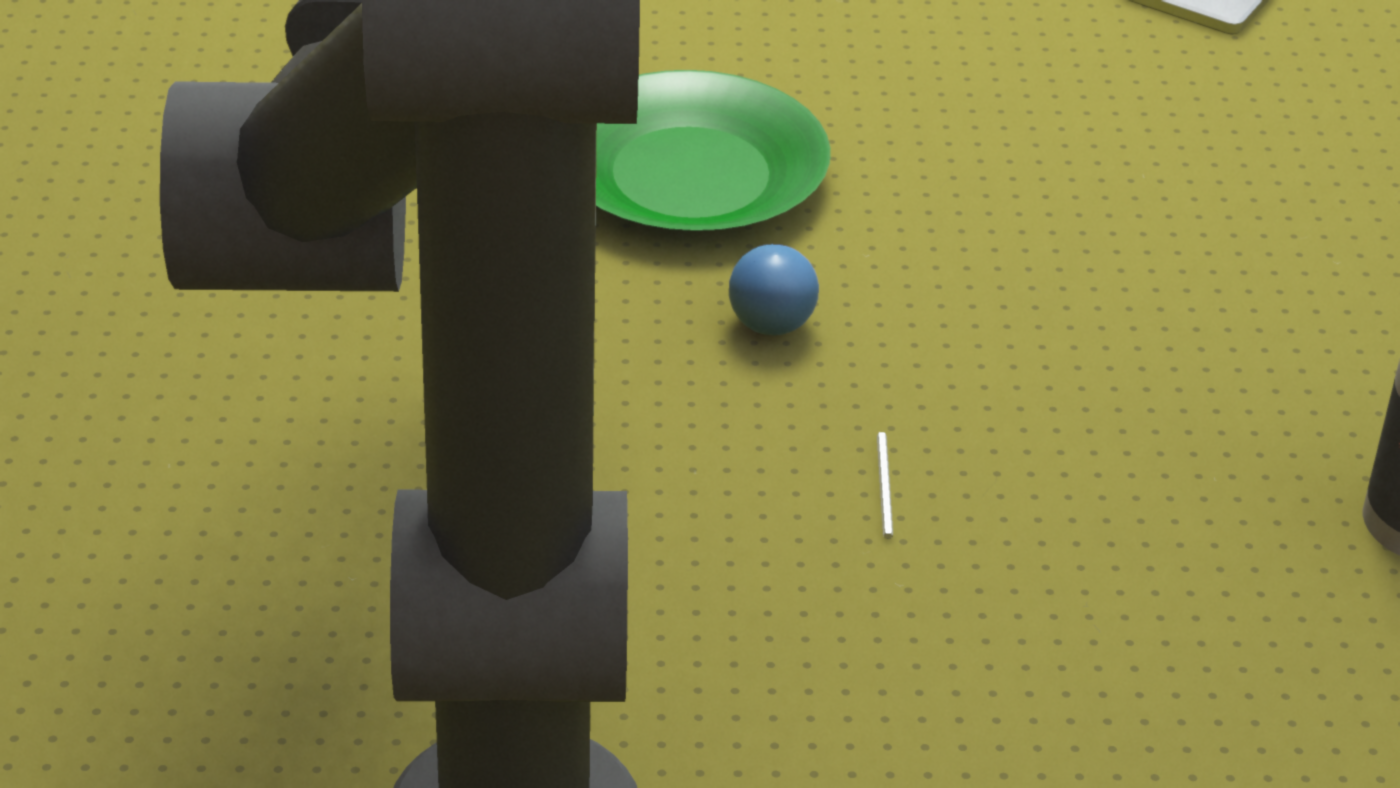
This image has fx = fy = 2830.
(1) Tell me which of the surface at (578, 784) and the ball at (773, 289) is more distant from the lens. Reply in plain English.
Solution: Comparing the surface at (578, 784) with the ball at (773, 289), the object at greater depth is the ball at (773, 289).
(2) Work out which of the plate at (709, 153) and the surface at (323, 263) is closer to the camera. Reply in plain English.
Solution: Weighing the plate at (709, 153) against the surface at (323, 263) for camera distance, the nearer is the surface at (323, 263).
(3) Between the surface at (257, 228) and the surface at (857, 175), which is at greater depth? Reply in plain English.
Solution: Of the surface at (257, 228) and the surface at (857, 175), the more distant from the viewpoint is the surface at (857, 175).
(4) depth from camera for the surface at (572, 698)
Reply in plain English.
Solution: The scene depth at the surface at (572, 698) is 1.21 m.
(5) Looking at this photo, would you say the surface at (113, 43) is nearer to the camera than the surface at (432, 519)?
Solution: no
